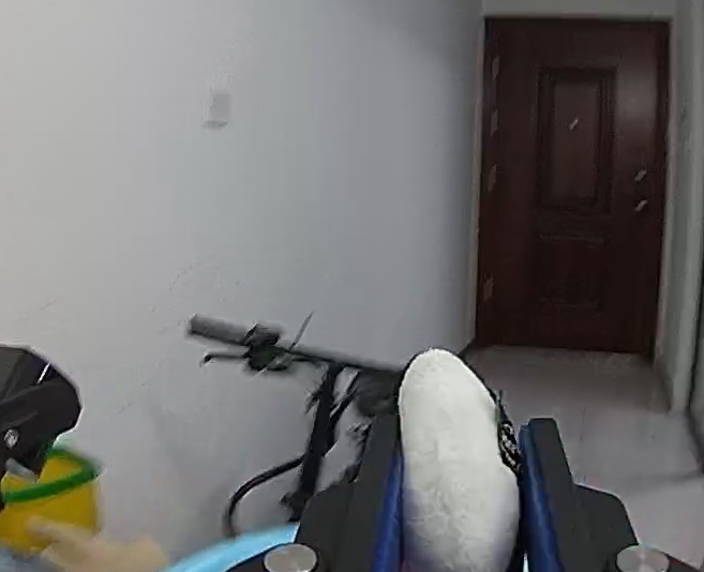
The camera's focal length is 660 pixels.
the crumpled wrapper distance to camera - not in frame
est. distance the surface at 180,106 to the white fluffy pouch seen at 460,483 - 1.33 m
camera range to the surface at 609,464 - 2.52 m
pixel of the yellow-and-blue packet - not found
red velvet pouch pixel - not in view
